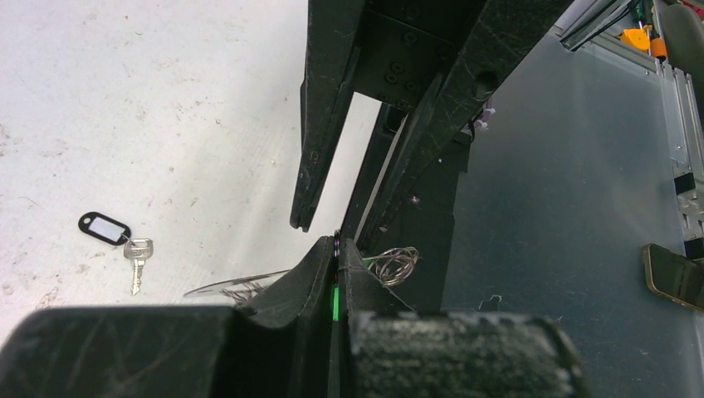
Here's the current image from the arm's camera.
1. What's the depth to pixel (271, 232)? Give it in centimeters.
The camera is 38 cm from pixel (271, 232).
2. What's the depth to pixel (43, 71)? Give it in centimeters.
The camera is 39 cm from pixel (43, 71).
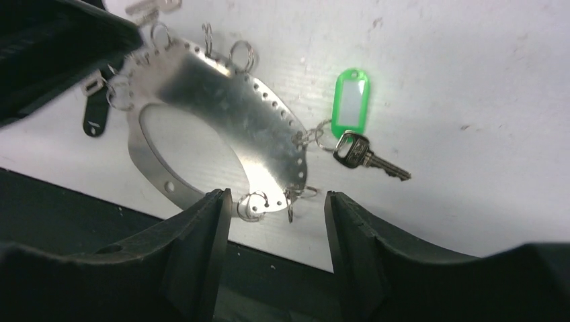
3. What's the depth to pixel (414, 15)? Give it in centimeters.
The camera is 19 cm from pixel (414, 15).
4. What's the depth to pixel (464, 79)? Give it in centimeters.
The camera is 18 cm from pixel (464, 79).
